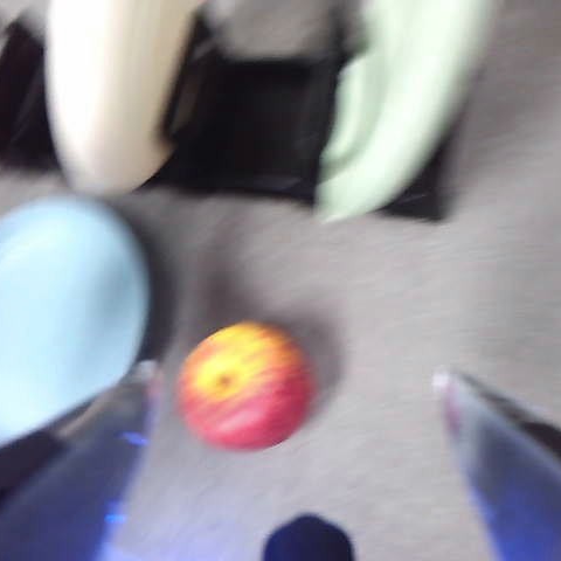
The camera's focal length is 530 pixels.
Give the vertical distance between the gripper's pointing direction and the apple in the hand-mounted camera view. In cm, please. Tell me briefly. Roughly 8.1 cm down.
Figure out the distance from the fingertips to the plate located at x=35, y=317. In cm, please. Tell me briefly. 34.8 cm in a straight line.
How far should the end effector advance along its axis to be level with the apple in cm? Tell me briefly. The apple is 12.1 cm ahead.
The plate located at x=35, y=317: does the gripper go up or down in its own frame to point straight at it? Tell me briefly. Shift down.
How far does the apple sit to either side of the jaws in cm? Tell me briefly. Around 2.8 cm left.
